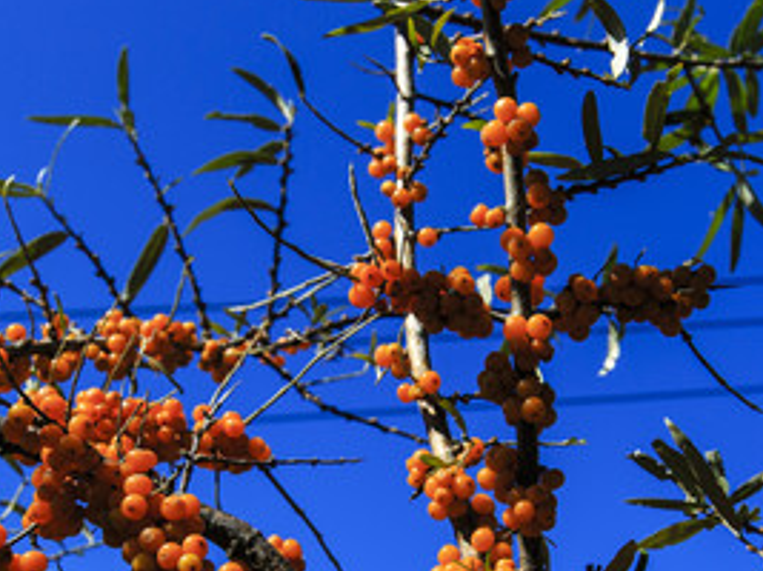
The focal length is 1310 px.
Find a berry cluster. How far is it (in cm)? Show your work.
Pixel: (632, 298)
Edges: (555, 309), (712, 284)
Apparent size = √((712 - 555)² + (309 - 284)²) = 159 px
Actual size ≈ 4.9 cm
Distance = focal length · actual size / apparent size = 1310 · 4.9 / 159 = 40.4 cm
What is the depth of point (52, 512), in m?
0.39
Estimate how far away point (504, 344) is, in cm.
41.5
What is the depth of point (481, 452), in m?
0.42
